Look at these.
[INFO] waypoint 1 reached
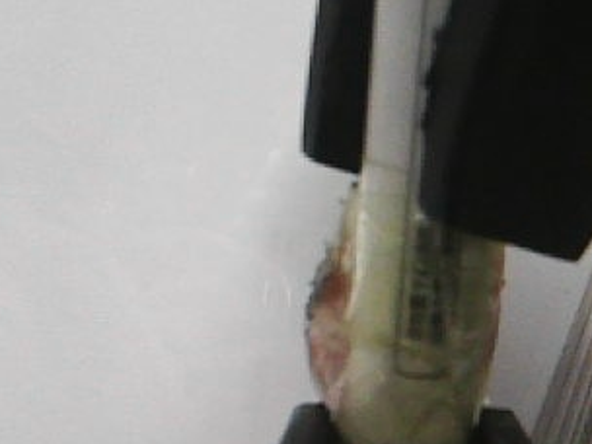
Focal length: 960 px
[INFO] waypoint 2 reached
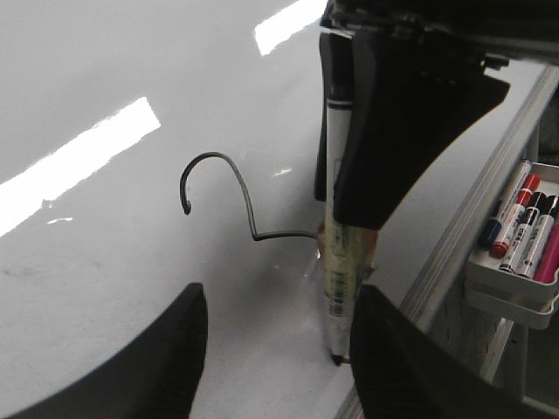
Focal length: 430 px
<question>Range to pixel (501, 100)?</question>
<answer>14.8 centimetres</answer>
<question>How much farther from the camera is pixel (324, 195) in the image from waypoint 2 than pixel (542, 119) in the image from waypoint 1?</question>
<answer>10.4 centimetres</answer>
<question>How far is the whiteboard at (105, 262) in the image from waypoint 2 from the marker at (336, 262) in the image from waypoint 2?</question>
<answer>10.4 centimetres</answer>
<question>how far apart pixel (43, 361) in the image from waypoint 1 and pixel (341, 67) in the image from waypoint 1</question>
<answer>9.8 centimetres</answer>
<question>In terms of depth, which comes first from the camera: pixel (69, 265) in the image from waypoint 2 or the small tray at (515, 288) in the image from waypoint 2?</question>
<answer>pixel (69, 265) in the image from waypoint 2</answer>
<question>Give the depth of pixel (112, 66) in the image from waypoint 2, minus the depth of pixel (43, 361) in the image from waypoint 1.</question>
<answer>6.4 centimetres</answer>
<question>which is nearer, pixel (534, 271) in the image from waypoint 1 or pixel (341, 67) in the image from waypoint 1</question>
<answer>pixel (341, 67) in the image from waypoint 1</answer>
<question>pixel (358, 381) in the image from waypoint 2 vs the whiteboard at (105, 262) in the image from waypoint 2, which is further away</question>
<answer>the whiteboard at (105, 262) in the image from waypoint 2</answer>
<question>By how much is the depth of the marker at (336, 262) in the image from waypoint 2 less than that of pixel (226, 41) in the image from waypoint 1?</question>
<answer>4.1 centimetres</answer>
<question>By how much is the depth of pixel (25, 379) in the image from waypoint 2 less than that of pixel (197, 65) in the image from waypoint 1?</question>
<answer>5.7 centimetres</answer>
